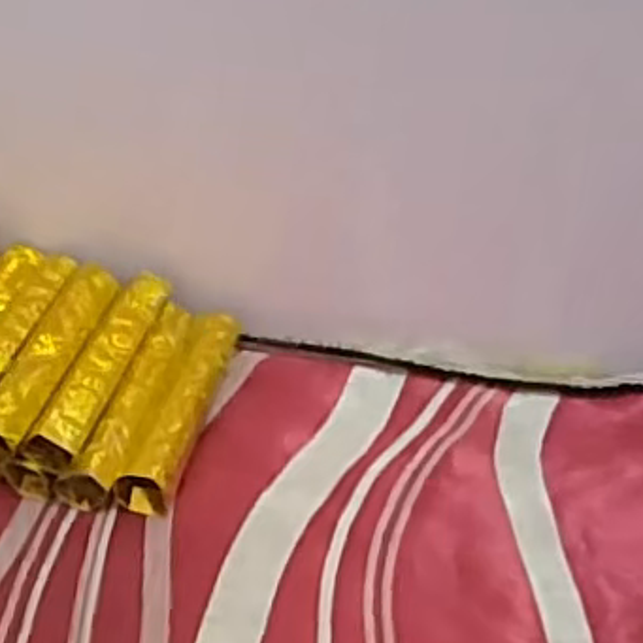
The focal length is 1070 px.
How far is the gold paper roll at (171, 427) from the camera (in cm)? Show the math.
Edge pixels: (226, 316), (134, 512)
Physical span ~ 10.6 cm
Span in pixels = sqrt((226 - 134)**2 + (512 - 316)**2) = 217 px
Distance from the camera = focal length * physical span / span in pixels = 1070 * 10.6 / 217 = 52.3 cm
